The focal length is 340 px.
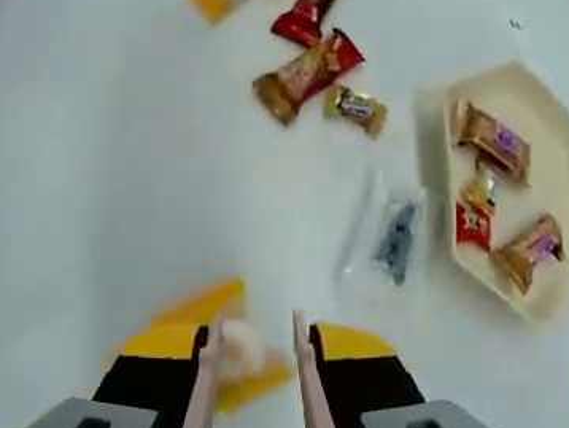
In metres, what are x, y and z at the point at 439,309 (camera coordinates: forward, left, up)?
(0.204, -0.104, -0.066)

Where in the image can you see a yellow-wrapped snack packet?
(229,352)

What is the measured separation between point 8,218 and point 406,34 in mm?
338

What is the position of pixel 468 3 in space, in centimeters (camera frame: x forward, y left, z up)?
(27.4, -20.8, 21.8)

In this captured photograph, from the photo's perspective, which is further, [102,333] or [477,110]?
[477,110]

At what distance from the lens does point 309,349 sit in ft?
0.32

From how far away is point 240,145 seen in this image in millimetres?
202

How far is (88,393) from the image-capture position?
160mm

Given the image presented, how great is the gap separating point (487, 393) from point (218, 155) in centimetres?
26.6

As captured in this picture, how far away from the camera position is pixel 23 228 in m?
0.17

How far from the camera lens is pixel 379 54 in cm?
23.4

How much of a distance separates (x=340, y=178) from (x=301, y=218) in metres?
0.04

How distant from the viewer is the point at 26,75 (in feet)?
0.61

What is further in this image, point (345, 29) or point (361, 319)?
point (345, 29)

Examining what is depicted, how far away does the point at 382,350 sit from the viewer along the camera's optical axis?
0.301 ft

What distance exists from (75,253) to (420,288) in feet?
0.71

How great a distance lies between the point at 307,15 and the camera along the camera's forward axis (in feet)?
0.72
